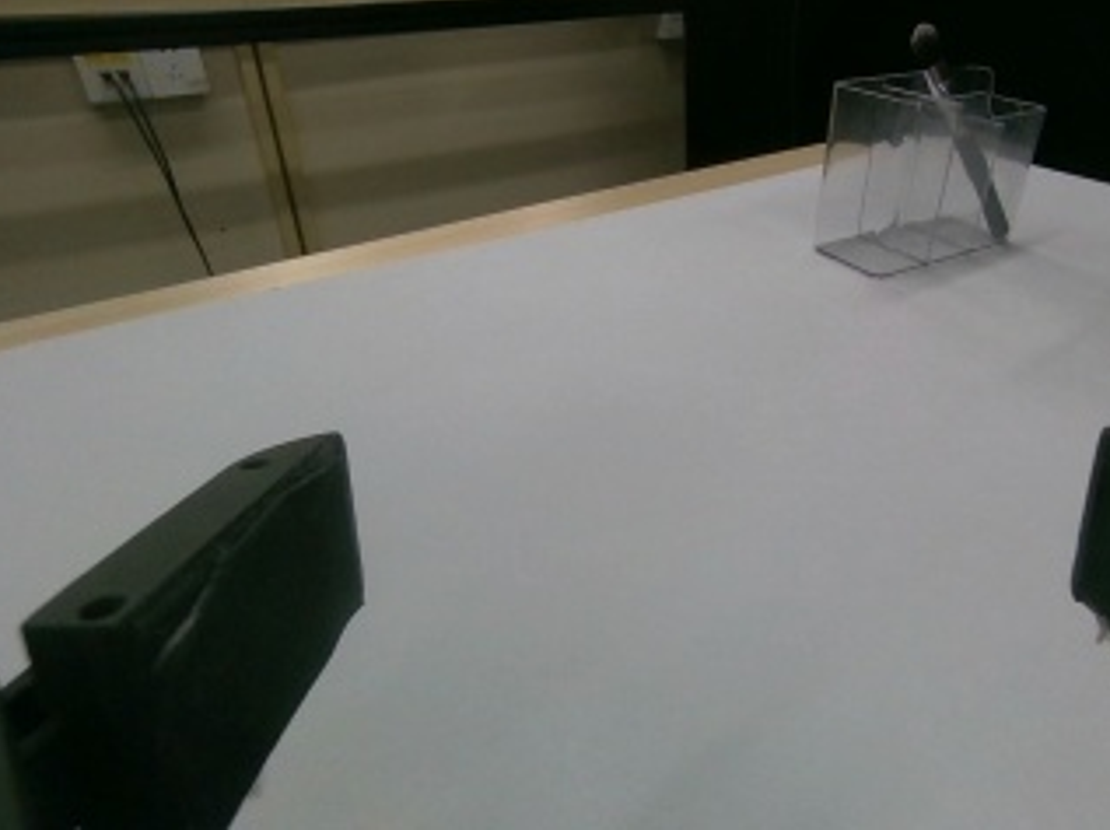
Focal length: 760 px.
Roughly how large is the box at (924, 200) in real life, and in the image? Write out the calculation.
True span ≈ 11.9 cm
Edge pixels: (915, 266), (943, 79)
Span in pixels = √((943 - 915)² + (266 - 79)²) = 189 px
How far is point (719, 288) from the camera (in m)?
0.432
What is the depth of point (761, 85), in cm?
144.8
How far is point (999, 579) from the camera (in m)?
0.247
